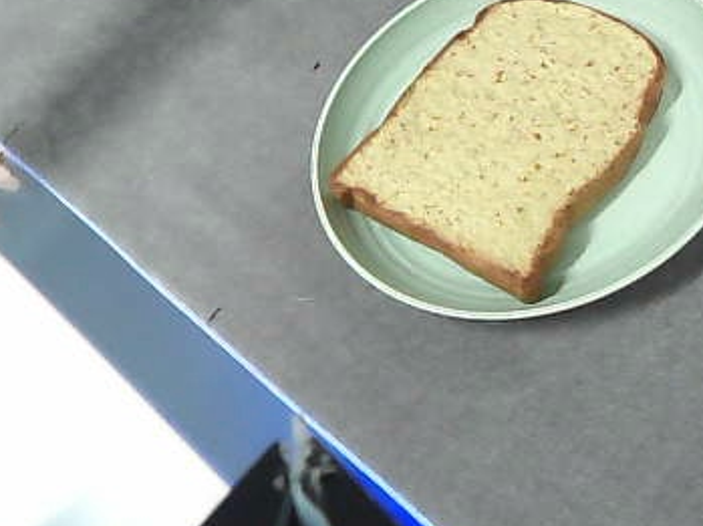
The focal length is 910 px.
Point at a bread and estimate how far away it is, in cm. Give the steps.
Pixel: (510, 136)
Opposite edges: (428, 247), (593, 8)
Size in pixels = sqrt((593 - 428)^2 + (247 - 8)^2) = 290 px
Actual size: about 14.1 cm
Distance from the camera = focal length * actual size / size in pixels = 910 * 14.1 / 290 = 44.2 cm
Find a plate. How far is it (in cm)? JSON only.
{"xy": [687, 192], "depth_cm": 39.3}
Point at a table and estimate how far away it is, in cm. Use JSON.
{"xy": [139, 33], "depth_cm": 58.6}
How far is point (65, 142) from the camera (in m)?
0.567
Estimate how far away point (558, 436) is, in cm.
37.5
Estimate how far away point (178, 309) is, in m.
0.485
